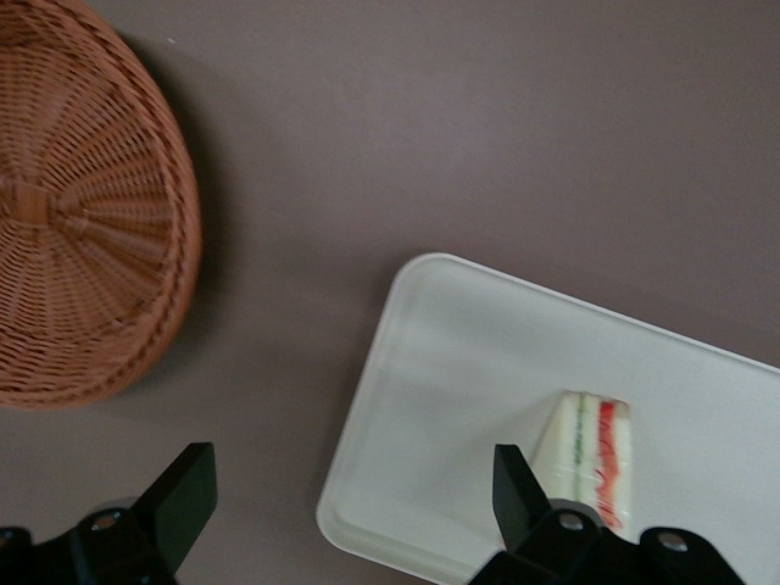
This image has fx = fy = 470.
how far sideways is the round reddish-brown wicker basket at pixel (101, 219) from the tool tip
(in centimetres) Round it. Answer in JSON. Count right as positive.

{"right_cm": -20}

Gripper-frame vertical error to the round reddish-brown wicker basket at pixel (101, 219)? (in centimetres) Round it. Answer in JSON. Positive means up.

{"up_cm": 8}

